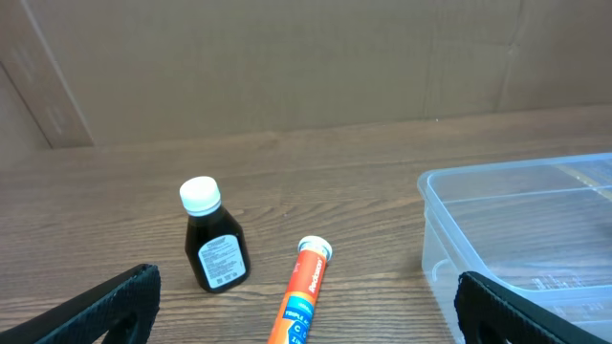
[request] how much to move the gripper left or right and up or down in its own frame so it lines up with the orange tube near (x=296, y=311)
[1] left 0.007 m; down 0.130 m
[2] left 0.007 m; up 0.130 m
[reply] 1
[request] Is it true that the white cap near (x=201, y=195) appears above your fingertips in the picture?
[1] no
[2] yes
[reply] 2
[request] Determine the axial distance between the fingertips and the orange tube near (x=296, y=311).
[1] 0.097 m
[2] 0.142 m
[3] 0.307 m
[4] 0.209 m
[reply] 1
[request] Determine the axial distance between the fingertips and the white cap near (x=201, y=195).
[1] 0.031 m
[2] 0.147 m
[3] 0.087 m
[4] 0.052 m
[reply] 2
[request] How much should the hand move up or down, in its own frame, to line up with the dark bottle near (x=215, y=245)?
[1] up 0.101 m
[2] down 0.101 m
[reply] 2
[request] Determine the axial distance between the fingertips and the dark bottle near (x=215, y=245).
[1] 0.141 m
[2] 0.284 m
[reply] 1
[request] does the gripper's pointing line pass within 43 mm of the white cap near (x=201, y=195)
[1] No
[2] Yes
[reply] 1
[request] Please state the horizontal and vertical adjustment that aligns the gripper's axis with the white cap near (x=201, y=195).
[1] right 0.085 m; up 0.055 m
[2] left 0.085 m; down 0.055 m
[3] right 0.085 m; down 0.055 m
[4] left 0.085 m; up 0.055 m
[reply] 2
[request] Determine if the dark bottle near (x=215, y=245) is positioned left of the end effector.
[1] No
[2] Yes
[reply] 2
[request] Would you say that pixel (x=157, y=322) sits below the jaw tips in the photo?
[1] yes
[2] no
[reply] 1
